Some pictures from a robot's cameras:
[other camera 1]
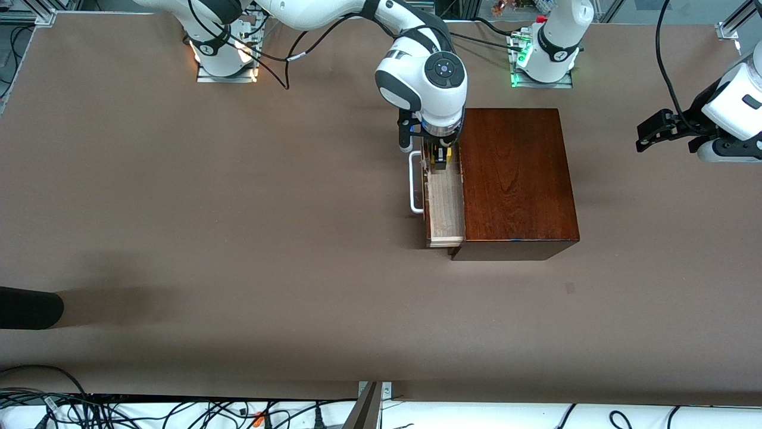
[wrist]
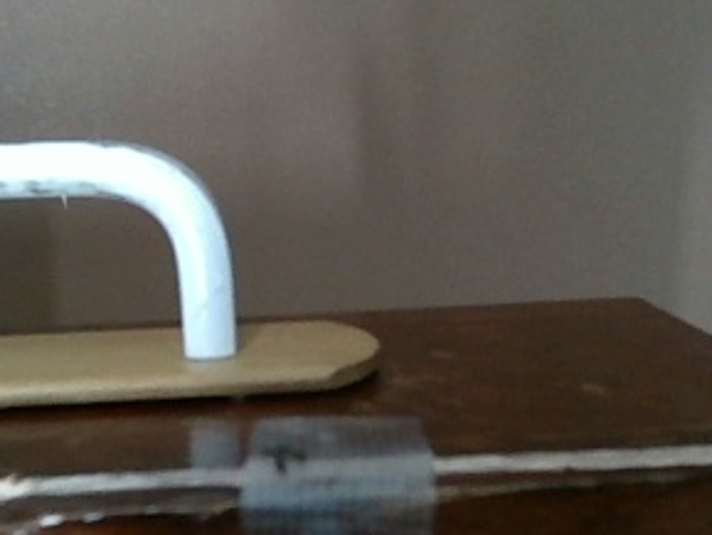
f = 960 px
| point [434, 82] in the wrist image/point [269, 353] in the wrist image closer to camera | Point [269, 353] in the wrist image |
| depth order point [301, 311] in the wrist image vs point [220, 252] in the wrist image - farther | Point [301, 311] in the wrist image |
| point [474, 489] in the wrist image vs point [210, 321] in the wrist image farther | Point [210, 321] in the wrist image |
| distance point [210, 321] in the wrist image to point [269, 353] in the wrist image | 1.1 cm |
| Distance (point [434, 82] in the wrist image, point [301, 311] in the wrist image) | 8.0 cm |
